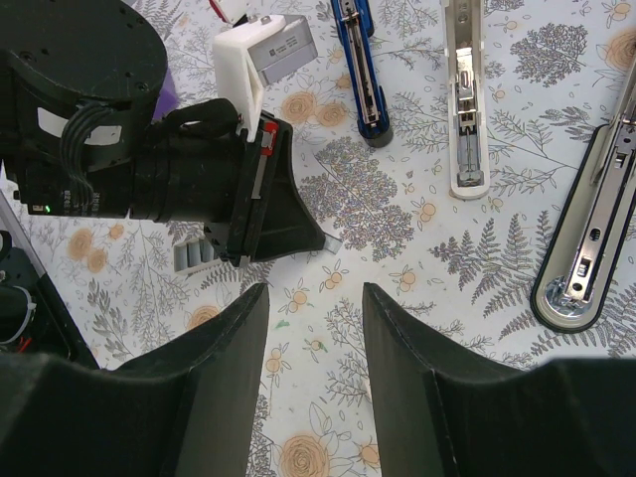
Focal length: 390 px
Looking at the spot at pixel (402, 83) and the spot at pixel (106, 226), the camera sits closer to the spot at pixel (402, 83).
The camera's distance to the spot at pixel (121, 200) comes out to 0.214 metres.
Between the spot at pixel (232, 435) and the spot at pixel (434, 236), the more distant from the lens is the spot at pixel (434, 236).
